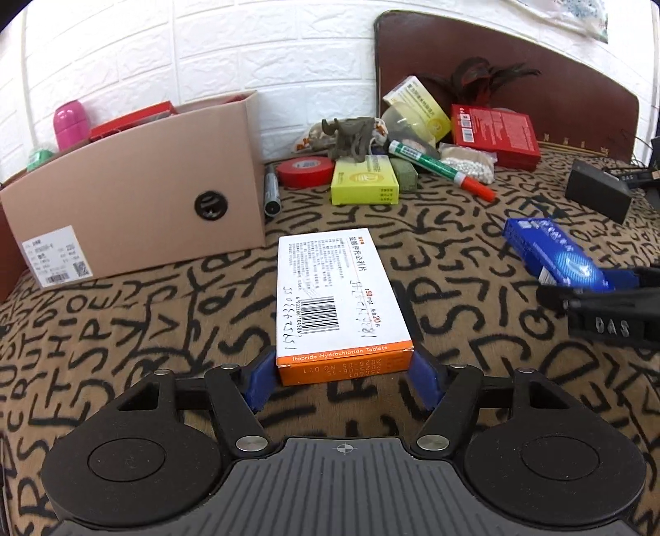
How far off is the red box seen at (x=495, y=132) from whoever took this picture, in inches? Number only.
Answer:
15.4
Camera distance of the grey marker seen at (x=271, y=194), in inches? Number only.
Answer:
11.6
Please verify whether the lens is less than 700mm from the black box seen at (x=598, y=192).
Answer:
yep
